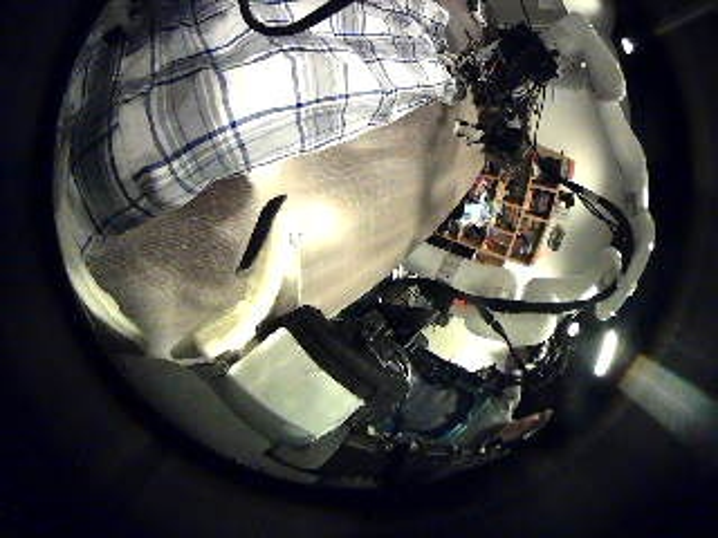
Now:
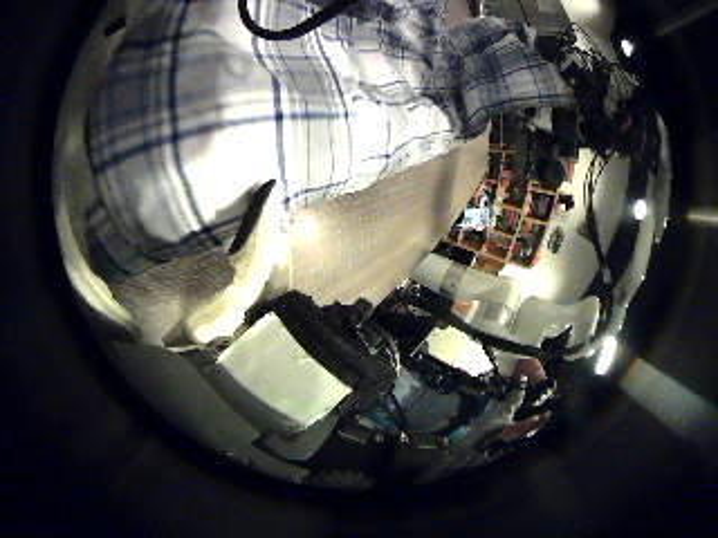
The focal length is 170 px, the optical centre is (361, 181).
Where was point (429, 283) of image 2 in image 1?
[423, 272]
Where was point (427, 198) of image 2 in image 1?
[419, 184]
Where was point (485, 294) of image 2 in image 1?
[482, 284]
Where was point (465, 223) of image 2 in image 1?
[465, 218]
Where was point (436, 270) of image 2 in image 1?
[431, 259]
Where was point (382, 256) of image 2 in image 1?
[373, 237]
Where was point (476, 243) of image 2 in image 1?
[476, 239]
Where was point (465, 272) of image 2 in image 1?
[461, 262]
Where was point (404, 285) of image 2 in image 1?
[399, 276]
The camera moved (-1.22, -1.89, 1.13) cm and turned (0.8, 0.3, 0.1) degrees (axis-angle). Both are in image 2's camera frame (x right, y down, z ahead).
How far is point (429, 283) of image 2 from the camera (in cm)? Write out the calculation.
Match in image 1: (423, 272)
Lens distortion: too large to triangulate
Estimated depth ≈ 37.6 cm
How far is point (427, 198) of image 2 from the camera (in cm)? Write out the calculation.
Match in image 1: (419, 184)
Lens distortion: small
Corrected for the turn = (419, 184) rotated by (-0.8, -0.3, -0.1) degrees = (418, 186)
Disparity in y = 186 - 198 = -12 px
Pixels from centre = 186 - 181 = 5 px
Depth = (focal length × move down - pixels from centre × move ahead) / disparity = (170 × (-1.89) - 5 × 1.13) / (-12) = (-321.3 - 5.65) / (-12) = -326.95 / (-12) = 27.2 cm
